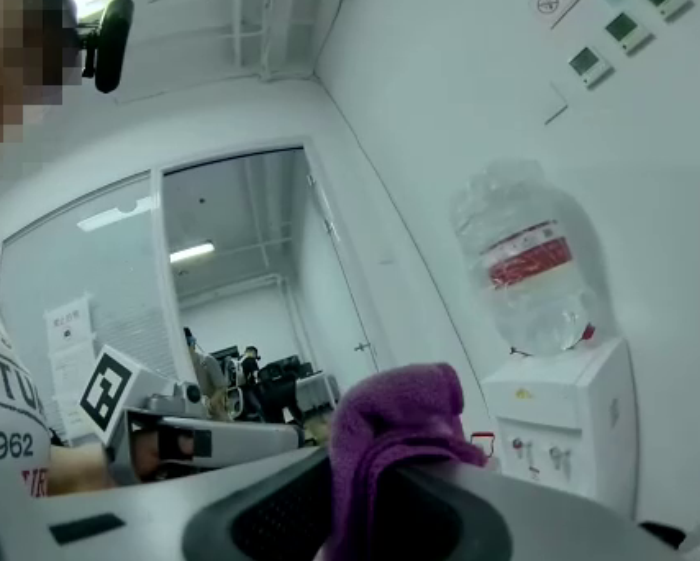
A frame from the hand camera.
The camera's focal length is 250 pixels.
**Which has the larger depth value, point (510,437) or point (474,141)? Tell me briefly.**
Point (474,141) is farther.

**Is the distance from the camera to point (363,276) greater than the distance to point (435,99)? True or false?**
True.

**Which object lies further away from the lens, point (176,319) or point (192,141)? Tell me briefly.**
Point (192,141) is further.

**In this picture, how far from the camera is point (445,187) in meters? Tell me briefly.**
Around 0.886 m.

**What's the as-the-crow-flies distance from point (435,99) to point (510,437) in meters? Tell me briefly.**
Close to 1.125 m.

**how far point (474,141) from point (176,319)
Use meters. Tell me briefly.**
About 1.336 m, straight-line.

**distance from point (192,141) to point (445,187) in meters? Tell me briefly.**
They're about 1.460 m apart.

